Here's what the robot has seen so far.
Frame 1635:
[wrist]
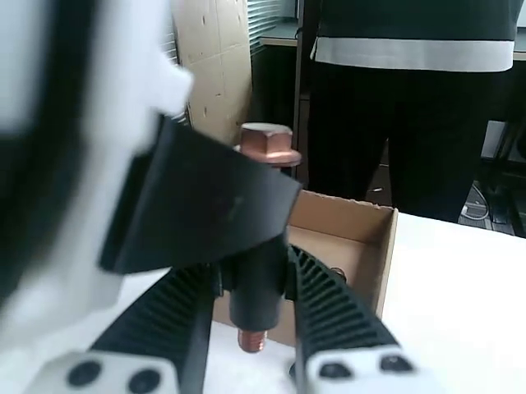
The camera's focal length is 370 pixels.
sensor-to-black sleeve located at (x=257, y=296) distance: 13.2 centimetres
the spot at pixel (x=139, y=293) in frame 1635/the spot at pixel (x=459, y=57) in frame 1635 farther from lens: The spot at pixel (x=459, y=57) in frame 1635
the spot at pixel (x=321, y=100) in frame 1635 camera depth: 80.6 centimetres
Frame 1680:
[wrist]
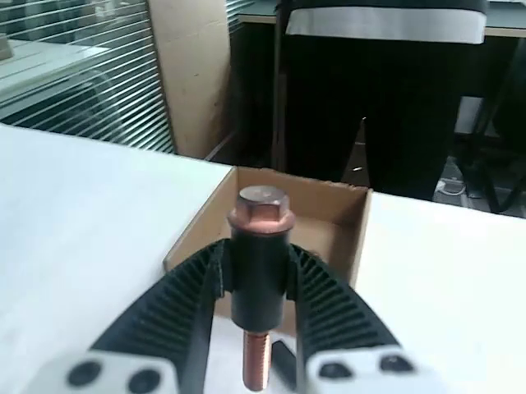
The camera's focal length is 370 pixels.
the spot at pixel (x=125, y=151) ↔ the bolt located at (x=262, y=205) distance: 50.2 centimetres
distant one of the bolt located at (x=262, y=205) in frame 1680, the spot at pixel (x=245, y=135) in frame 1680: The spot at pixel (x=245, y=135) in frame 1680
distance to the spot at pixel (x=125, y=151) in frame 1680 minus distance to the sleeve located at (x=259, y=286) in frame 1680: 43.5 centimetres
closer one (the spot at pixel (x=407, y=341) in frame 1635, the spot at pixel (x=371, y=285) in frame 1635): The spot at pixel (x=407, y=341) in frame 1635
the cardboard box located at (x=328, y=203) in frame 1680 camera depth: 40.7 centimetres
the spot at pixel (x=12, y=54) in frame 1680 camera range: 84.6 centimetres
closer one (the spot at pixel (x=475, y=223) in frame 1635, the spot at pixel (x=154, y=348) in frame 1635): The spot at pixel (x=154, y=348) in frame 1635
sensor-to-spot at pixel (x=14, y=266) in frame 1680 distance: 36.7 centimetres
